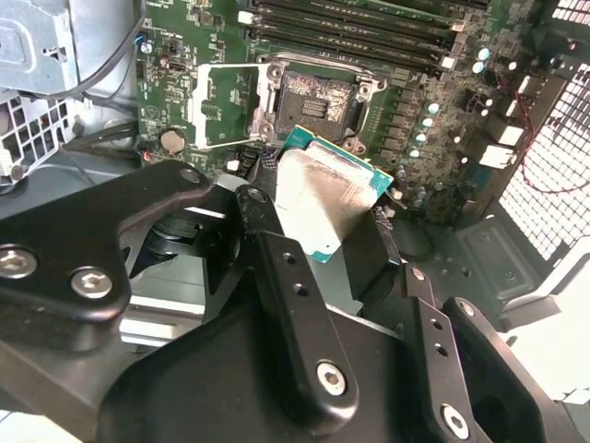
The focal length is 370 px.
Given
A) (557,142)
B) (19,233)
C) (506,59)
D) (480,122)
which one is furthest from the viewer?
(480,122)

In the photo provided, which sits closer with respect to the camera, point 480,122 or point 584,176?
point 584,176

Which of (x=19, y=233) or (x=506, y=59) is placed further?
(x=506, y=59)

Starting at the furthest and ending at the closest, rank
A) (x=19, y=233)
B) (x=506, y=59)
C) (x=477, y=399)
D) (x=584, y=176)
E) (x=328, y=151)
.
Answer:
(x=506, y=59), (x=584, y=176), (x=328, y=151), (x=477, y=399), (x=19, y=233)

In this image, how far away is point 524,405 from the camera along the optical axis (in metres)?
0.084

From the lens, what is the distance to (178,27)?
0.266 m

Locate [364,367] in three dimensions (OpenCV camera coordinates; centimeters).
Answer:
(1.5, 3.1, 7.6)

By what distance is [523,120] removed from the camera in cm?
28.1

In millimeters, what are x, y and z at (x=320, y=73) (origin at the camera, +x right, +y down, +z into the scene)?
(21, -113, 281)

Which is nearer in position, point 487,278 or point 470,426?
point 470,426

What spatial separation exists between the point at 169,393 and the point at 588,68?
302 millimetres

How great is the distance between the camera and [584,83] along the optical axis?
0.772 ft

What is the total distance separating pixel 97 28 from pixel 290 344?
31.0 centimetres

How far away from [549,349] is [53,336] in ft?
0.942

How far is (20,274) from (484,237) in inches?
11.89

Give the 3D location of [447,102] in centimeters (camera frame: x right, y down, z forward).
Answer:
(12.5, -9.4, 29.4)

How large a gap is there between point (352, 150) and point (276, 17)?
0.392 feet

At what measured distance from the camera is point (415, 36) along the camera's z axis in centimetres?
26.3

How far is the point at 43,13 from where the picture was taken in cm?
19.0

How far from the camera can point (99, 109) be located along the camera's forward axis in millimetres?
320

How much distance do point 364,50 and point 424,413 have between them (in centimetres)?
26.2

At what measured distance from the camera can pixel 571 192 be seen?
0.760 feet

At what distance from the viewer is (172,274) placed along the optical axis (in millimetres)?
248
